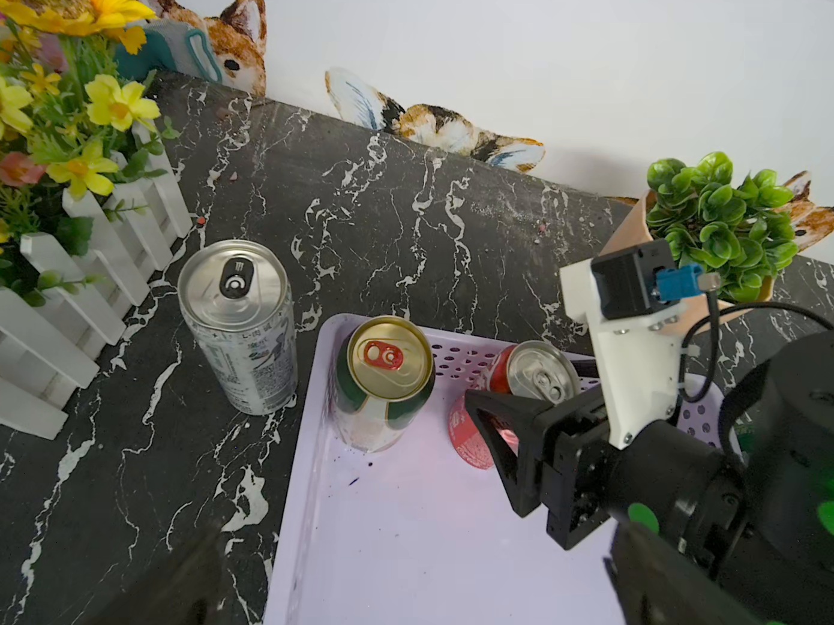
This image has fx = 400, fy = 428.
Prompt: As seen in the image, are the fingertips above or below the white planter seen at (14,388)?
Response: below

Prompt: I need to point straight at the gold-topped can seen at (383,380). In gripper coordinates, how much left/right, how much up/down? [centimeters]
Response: left 2.5 centimeters, down 5.5 centimeters

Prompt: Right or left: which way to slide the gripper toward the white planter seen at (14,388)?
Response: left

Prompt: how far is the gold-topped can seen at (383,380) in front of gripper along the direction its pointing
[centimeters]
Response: 14.0 centimeters

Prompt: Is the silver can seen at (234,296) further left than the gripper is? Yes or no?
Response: yes

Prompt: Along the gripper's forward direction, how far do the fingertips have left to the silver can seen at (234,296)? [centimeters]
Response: 13.5 centimeters

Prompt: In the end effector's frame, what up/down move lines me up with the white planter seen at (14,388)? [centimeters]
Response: down 5.7 centimeters

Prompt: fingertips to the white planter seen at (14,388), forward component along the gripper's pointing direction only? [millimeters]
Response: 135 millimeters

